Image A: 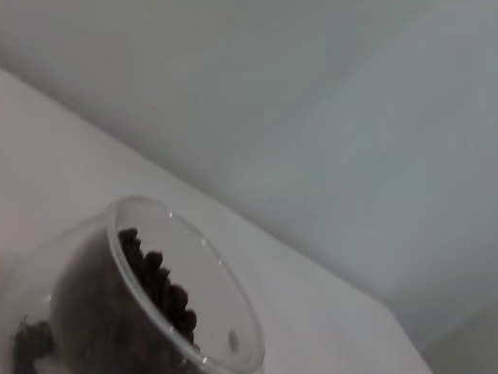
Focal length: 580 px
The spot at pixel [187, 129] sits 21.0 inches from the camera.
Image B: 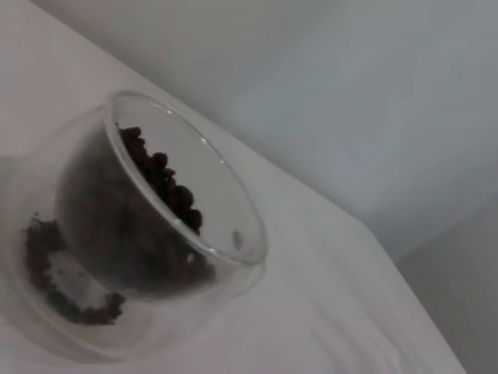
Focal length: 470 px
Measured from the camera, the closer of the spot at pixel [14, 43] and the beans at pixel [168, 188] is the beans at pixel [168, 188].
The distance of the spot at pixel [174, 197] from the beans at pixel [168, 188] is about 0.2 inches.
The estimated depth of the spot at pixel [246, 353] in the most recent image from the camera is 11.2 inches.
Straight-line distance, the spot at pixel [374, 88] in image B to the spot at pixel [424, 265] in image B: 24.1 inches.
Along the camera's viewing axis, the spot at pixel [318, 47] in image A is 20.7 inches out.
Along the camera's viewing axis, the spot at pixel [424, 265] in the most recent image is 43.0 inches out.
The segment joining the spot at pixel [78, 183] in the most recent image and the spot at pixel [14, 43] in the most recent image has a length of 7.2 inches.
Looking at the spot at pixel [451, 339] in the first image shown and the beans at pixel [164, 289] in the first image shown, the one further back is the spot at pixel [451, 339] in the first image shown.
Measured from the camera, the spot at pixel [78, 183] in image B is 6.7 inches away.
